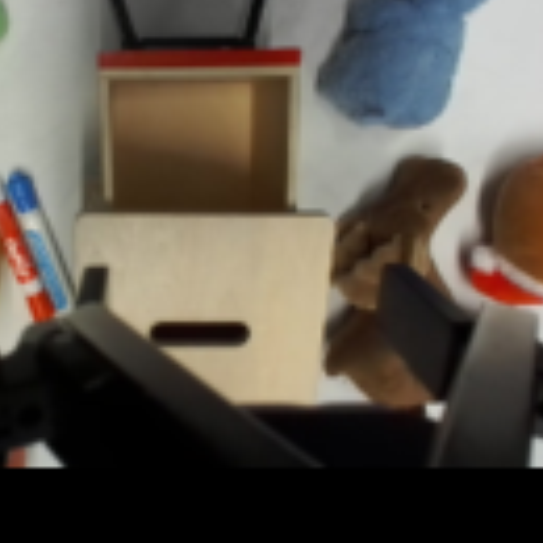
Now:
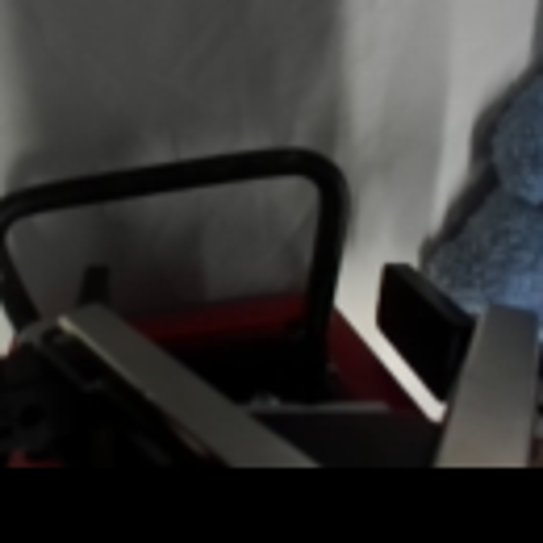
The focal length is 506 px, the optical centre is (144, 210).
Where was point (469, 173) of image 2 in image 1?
[340, 33]
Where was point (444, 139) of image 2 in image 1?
[329, 12]
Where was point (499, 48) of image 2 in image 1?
out of view
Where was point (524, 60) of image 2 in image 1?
out of view
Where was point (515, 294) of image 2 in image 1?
[347, 75]
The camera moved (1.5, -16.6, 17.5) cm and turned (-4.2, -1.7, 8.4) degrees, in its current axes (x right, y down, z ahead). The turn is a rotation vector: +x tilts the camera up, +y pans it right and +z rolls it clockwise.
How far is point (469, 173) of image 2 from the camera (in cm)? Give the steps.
Match in image 1: (340, 33)
Lens distortion: small
Corrected for the turn = (340, 33) rotated by (4.2, 1.7, -8.4) degrees = (332, -41)
Shift in y = -41 - 173 = -214 px
Pixels from centre = -41 - 210 = -251 px
Depth = (focal length * move down - pixels from centre * move ahead) / shift = (506 * (-16.6) - (-251) * 17.5) / (-214) = (-8399.6 - (-4392.5)) / (-214) = -4007.1 / (-214) = 18.7 cm
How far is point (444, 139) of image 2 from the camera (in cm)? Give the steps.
Match in image 1: (329, 12)
Lens distortion: small
Corrected for the turn = (329, 12) rotated by (4.2, 1.7, -8.4) degrees = (318, -62)
Shift in y = -62 - 139 = -201 px
Pixels from centre = -62 - 210 = -272 px
Depth = (focal length * move down - pixels from centre * move ahead) / shift = (506 * (-16.6) - (-272) * 17.5) / (-201) = (-8399.6 - (-4760)) / (-201) = -3639.6 / (-201) = 18.1 cm
